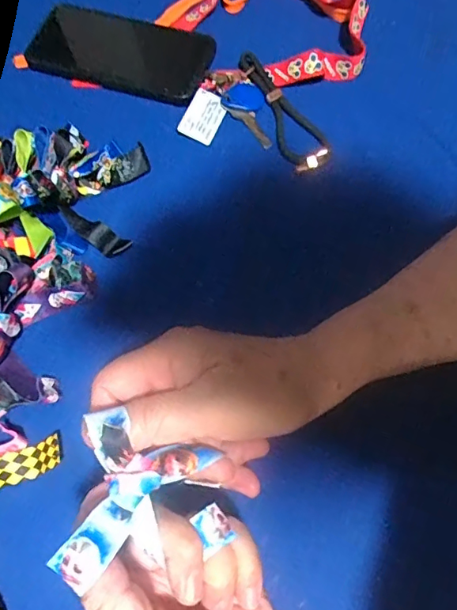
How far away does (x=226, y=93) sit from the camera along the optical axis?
1.417 ft

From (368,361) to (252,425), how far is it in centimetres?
7.6

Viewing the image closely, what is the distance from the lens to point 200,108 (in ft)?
1.401

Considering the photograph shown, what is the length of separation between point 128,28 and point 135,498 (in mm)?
418

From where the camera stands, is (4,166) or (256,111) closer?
(4,166)

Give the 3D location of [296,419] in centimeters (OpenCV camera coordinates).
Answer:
(3.5, 5.9, 25.3)

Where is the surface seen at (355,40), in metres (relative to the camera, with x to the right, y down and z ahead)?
(0.111, -0.230, 0.432)

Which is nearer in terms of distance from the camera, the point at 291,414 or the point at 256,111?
the point at 291,414

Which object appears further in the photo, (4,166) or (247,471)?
(4,166)

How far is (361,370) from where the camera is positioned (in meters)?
0.271

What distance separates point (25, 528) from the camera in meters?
0.310

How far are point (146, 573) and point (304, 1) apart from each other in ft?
1.641

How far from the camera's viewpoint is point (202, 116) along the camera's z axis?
0.426 meters

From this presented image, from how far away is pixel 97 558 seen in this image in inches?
8.33

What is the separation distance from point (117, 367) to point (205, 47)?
33.0cm

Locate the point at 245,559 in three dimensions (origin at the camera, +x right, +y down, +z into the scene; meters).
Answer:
(0.009, 0.129, 0.251)

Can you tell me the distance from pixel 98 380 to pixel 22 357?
115 millimetres

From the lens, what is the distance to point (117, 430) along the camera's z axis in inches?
9.21

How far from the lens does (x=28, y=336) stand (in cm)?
35.5

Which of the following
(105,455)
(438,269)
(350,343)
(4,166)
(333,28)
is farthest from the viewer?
(333,28)

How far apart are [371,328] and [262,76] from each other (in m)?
0.274

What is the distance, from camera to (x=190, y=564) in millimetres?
232

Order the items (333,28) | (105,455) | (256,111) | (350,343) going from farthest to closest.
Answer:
(333,28) → (256,111) → (350,343) → (105,455)
